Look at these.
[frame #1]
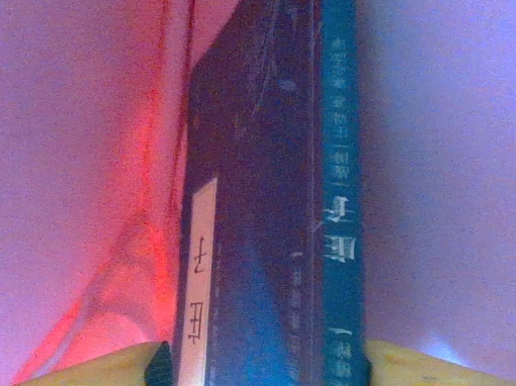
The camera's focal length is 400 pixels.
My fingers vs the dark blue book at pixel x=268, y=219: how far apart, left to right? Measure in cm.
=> 0.3 cm right.
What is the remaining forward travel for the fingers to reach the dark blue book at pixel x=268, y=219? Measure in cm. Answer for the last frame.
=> 2.6 cm.
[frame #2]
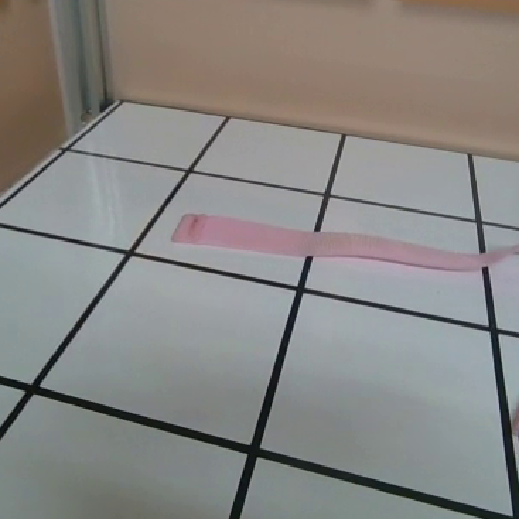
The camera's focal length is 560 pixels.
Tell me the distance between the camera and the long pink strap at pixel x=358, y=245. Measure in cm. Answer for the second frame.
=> 34.0 cm.
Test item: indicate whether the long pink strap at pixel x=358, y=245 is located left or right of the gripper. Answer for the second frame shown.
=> Right.
